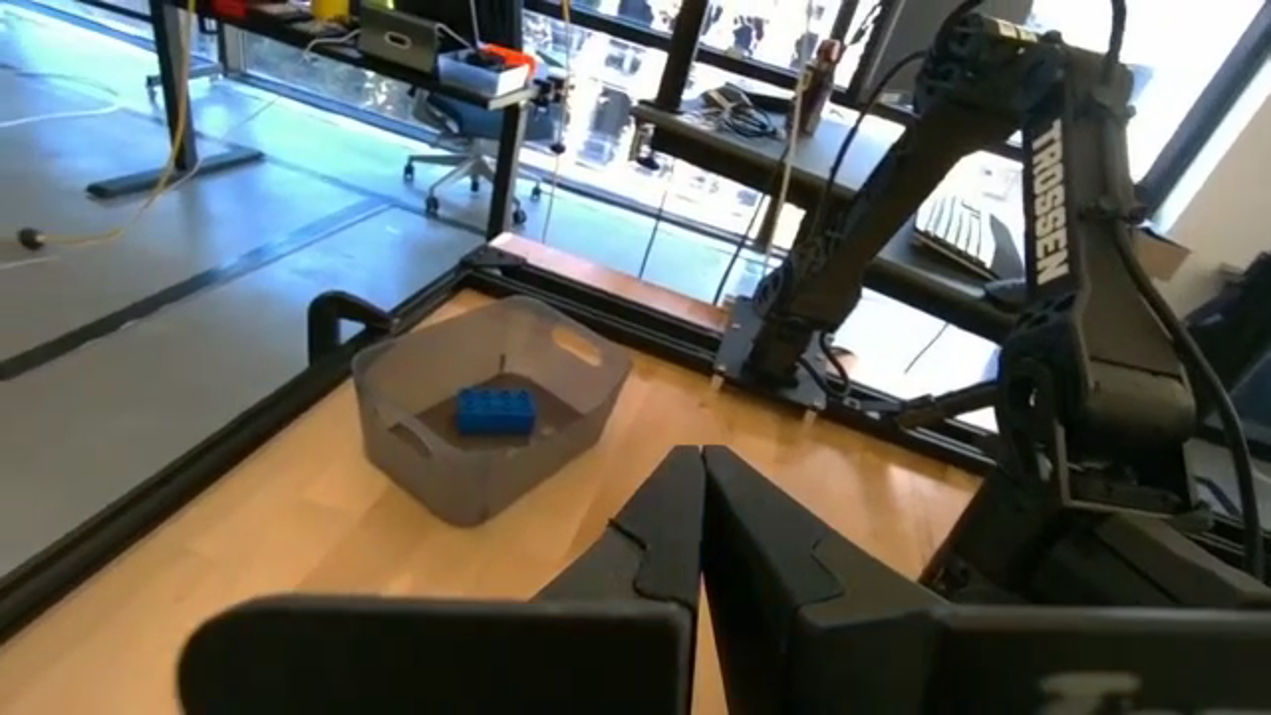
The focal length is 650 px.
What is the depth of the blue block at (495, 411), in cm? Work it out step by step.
True span ≈ 6.6 cm
Opposite edges: (457, 411), (535, 411)
Apparent span = 535 - 457 = 78 px
Depth = focal length · true span / apparent span = 650 · 6.6 / 78 = 55.0 cm
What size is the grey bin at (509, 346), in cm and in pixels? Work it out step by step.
True span ≈ 22.9 cm
Opposite edges: (369, 455), (628, 361)
Apparent span = √((628 - 369)² + (455 - 361)²) = 276 px
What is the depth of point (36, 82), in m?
3.307
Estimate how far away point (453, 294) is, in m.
0.745
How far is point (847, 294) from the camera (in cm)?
62.5
